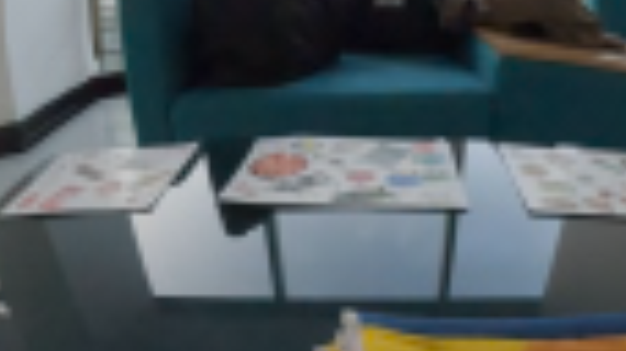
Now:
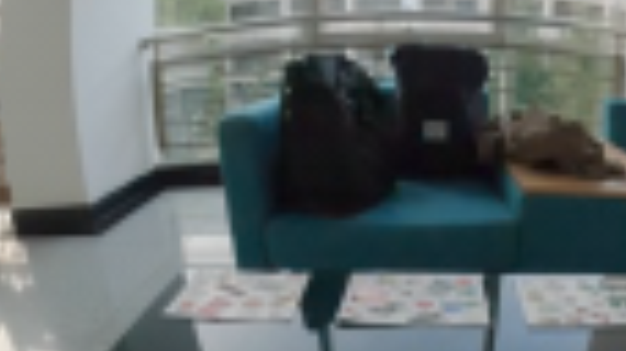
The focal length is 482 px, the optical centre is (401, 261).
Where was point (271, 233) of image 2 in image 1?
[179, 108]
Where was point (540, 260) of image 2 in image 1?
[522, 143]
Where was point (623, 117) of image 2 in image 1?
[611, 3]
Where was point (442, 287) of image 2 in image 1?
[389, 154]
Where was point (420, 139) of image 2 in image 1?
[370, 5]
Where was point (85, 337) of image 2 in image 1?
hidden
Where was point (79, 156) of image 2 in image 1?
[8, 71]
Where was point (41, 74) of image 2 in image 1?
out of view
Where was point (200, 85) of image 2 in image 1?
out of view
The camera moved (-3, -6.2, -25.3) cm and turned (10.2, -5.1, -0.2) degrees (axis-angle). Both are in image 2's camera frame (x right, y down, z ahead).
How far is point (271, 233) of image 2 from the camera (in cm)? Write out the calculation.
In image 1: (179, 108)
Lens distortion: too large to triangulate
Depth ≈ 112.5 cm
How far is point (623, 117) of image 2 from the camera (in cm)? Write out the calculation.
In image 1: (611, 3)
Lens distortion: too large to triangulate
Depth ≈ 159.7 cm
